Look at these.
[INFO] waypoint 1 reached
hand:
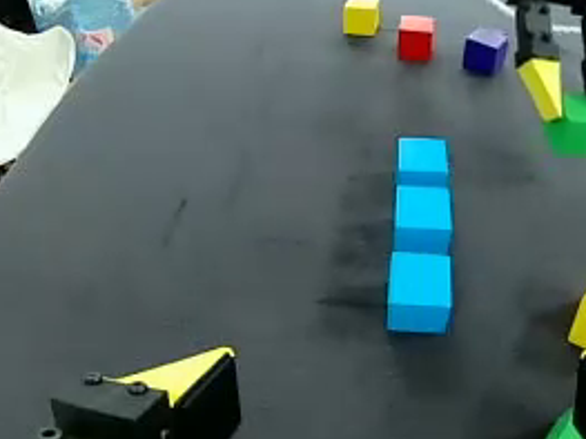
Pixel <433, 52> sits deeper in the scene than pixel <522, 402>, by 8.0 inches.
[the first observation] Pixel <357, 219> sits 11.3 inches from the camera.
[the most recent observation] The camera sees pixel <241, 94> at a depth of 15.1 inches.
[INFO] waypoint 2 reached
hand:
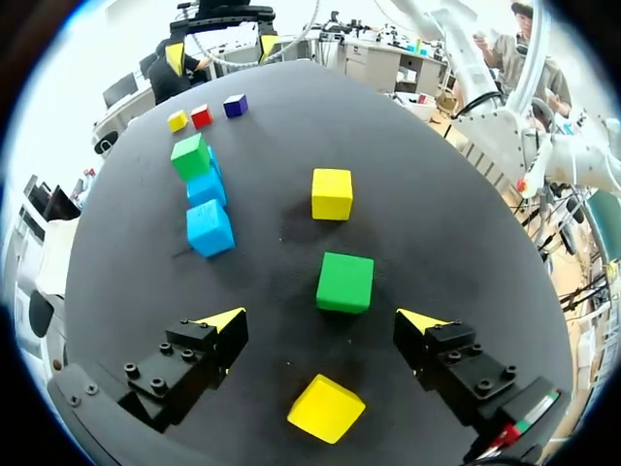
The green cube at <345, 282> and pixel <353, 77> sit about 86.7 inches from each other.
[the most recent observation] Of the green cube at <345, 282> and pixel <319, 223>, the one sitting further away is pixel <319, 223>.
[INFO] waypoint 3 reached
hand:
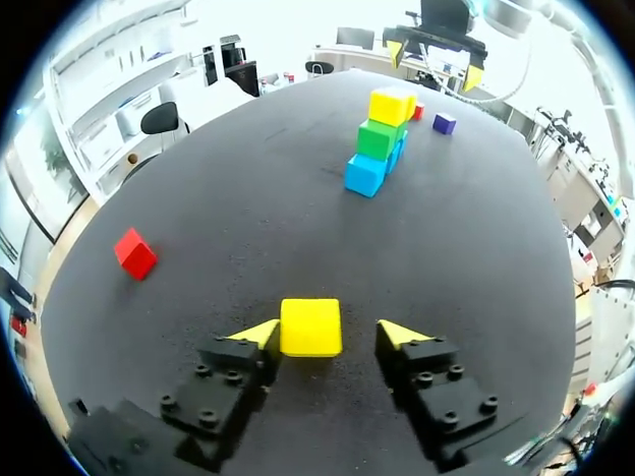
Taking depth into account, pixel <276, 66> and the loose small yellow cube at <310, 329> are 108.9 inches apart.
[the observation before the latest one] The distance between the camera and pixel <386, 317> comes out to 5.2 inches.
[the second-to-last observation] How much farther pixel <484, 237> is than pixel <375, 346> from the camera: 1.7 inches.
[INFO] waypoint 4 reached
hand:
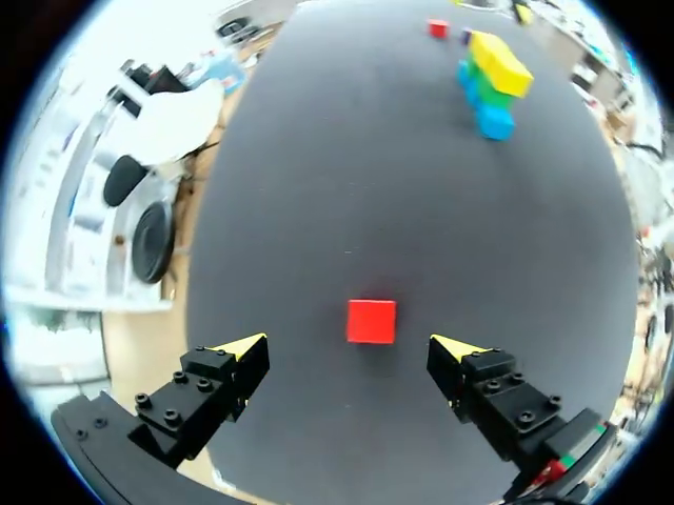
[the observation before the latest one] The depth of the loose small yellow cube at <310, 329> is 4.2 inches.
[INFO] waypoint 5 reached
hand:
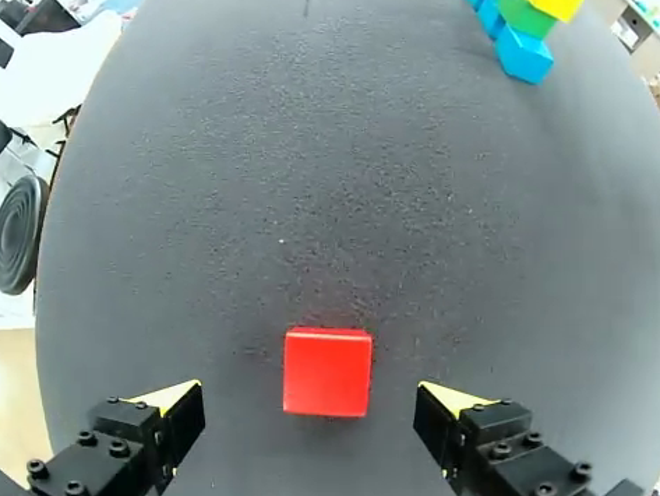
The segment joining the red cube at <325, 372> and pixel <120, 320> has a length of 4.8 inches.
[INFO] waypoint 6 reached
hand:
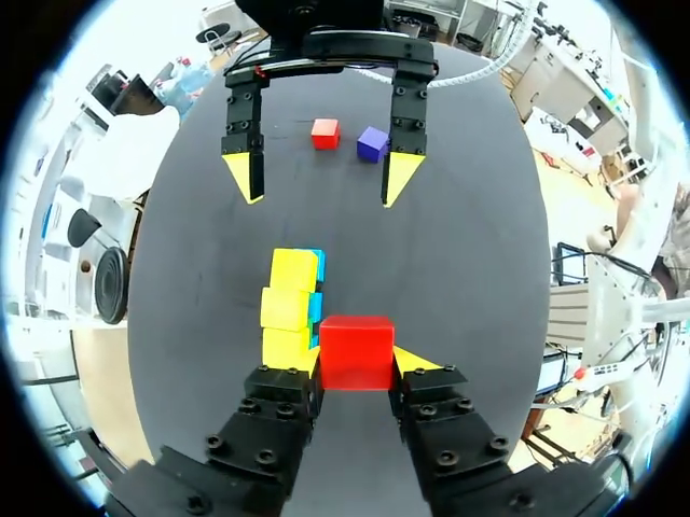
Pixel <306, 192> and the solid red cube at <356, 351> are 8.8 inches apart.
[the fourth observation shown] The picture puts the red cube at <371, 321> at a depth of 5.9 inches.
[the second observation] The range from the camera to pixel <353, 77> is 61.5 inches.
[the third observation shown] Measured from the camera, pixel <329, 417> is 3.9 inches away.
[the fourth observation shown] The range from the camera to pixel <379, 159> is 7.8 inches.
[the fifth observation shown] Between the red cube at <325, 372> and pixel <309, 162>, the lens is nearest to the red cube at <325, 372>.
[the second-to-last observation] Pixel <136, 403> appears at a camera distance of 2.6 inches.
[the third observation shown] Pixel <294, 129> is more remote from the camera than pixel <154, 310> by 6.1 inches.
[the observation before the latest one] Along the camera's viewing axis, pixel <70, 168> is 6.0 inches out.
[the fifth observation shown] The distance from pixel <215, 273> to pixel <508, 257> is 5.9 inches.
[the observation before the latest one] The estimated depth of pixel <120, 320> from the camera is 5.2 inches.
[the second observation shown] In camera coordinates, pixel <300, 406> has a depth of 3.1 inches.
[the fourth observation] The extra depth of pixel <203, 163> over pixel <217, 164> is 38.6 inches.
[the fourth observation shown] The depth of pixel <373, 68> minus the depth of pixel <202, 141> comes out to -21.4 inches.
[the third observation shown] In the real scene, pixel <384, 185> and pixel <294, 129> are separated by 6.6 inches, point to point.
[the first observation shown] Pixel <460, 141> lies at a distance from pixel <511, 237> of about 3.6 inches.
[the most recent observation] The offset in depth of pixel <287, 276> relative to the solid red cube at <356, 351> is 2.8 inches.
